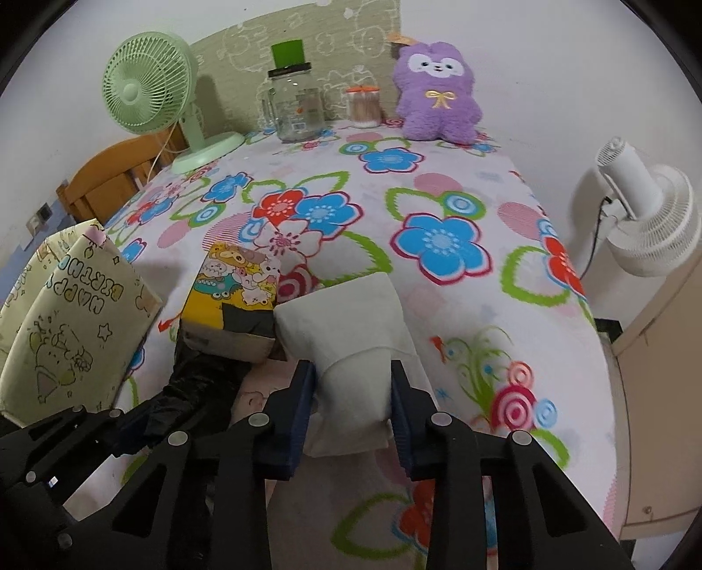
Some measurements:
Which object lies further away from the lens, the surface at (x=298, y=494) or the floral tabletop at (x=438, y=184)?
A. the surface at (x=298, y=494) B. the floral tabletop at (x=438, y=184)
Answer:
B. the floral tabletop at (x=438, y=184)
What is the distance between the camera and the surface at (x=484, y=337)?
A. 14.7 cm B. 6.7 cm C. 21.8 cm D. 9.9 cm
Answer:
A. 14.7 cm
Does the camera see the surface at (x=145, y=237) at a greater distance than the surface at (x=290, y=118)?
A. No B. Yes
Answer:
A. No
Kindly provide the distance between the surface at (x=151, y=292) and the surface at (x=290, y=118).
A. 49.9 cm B. 34.5 cm
Answer:
B. 34.5 cm
Which sits in front relative to the camera, the surface at (x=539, y=109) or the surface at (x=309, y=186)?
A. the surface at (x=309, y=186) B. the surface at (x=539, y=109)
Answer:
A. the surface at (x=309, y=186)
Tell me the distance from the viewpoint to the surface at (x=151, y=292).
A. 33.5 cm B. 17.7 cm
Answer:
B. 17.7 cm
how far is it the floral tabletop at (x=438, y=184) to the surface at (x=484, y=337)
A. 29.9 cm B. 48.3 cm C. 18.5 cm
Answer:
C. 18.5 cm
The surface at (x=539, y=109) to the surface at (x=145, y=237), how far?
A. 184.5 cm B. 72.8 cm C. 115.9 cm
Answer:
B. 72.8 cm
